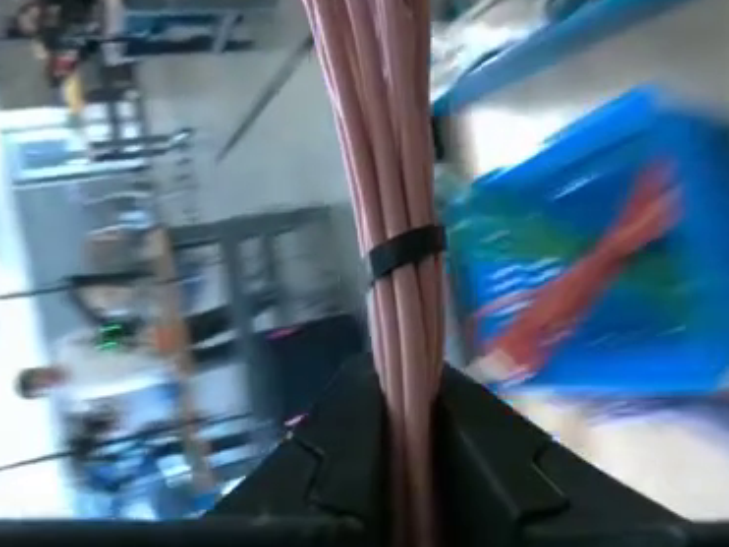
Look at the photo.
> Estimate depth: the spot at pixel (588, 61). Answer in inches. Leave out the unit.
12.8
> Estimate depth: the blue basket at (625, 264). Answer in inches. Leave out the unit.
11.1
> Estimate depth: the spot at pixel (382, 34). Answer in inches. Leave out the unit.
3.6
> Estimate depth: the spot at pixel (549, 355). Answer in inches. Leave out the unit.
12.3
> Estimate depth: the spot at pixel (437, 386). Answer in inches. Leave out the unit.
3.5
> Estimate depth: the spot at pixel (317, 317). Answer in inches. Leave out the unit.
121.0
